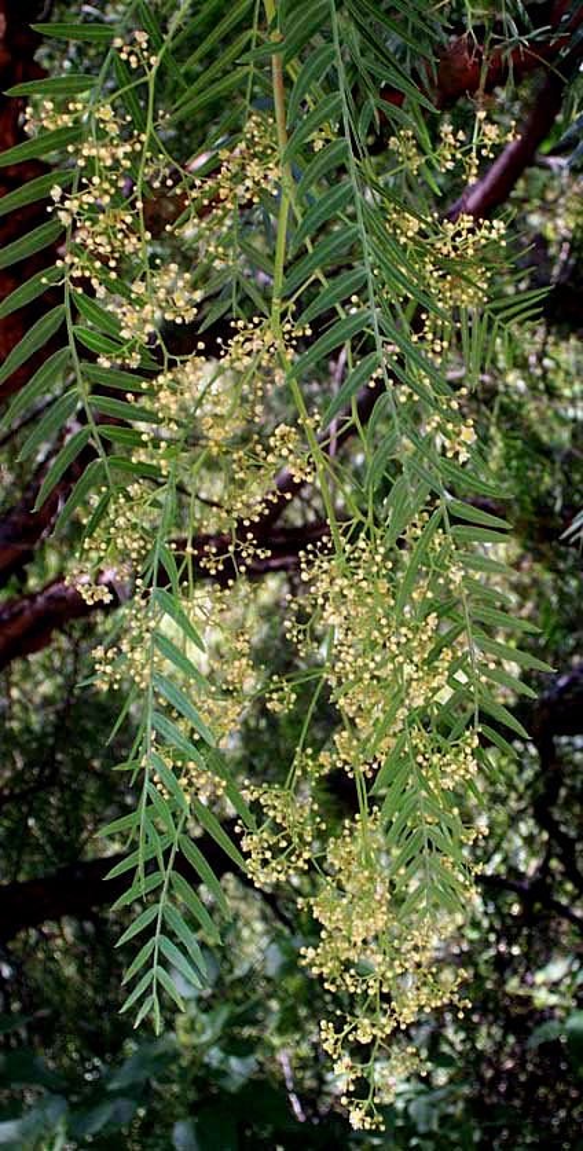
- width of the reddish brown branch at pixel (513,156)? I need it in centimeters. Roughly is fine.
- 2 cm
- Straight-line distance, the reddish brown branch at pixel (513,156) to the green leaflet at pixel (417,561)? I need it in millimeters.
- 645 mm
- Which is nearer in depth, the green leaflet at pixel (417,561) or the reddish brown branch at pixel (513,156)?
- The green leaflet
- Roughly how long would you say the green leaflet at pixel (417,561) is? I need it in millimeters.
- 36 mm
